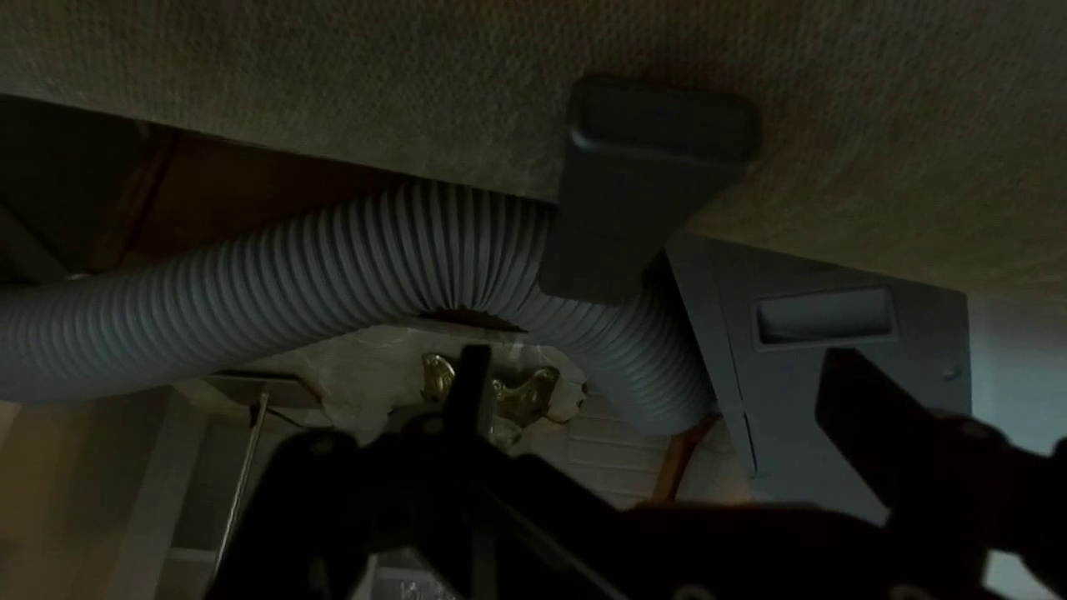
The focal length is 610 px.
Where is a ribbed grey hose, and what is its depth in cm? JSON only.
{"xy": [428, 248], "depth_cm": 56.5}
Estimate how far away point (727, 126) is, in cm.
16.9
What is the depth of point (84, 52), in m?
0.196
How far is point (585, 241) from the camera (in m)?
0.258
